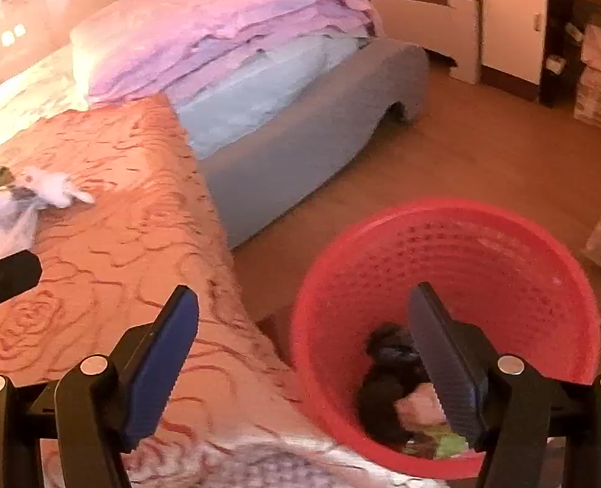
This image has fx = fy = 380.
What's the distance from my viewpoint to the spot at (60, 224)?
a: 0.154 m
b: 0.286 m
b
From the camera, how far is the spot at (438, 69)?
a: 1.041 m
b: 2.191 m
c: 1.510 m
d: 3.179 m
c
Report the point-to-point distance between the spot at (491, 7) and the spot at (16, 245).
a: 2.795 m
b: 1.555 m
b
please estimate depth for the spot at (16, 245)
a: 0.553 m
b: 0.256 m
b
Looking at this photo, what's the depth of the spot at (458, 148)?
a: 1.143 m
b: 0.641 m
a
